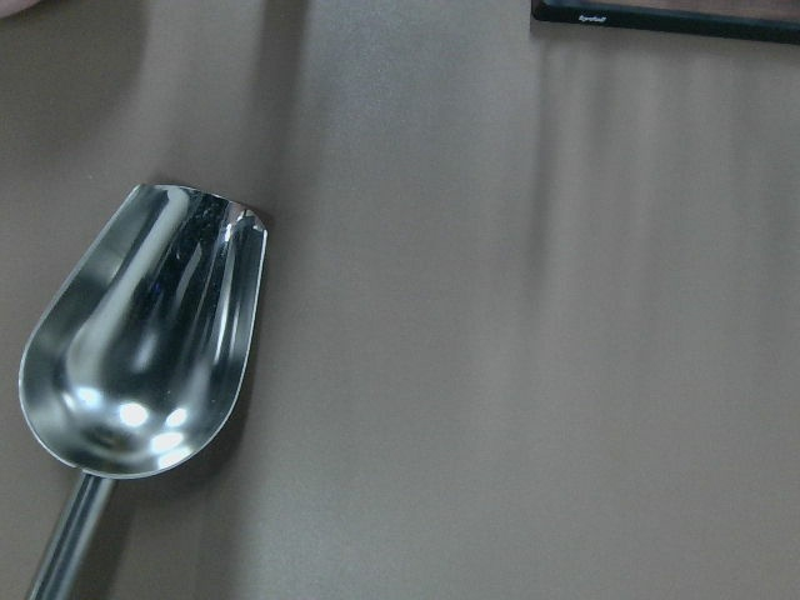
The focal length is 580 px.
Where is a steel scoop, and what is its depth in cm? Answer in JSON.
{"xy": [143, 339], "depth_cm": 28.5}
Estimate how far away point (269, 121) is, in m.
0.320
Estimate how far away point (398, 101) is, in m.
0.328
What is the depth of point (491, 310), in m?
0.330
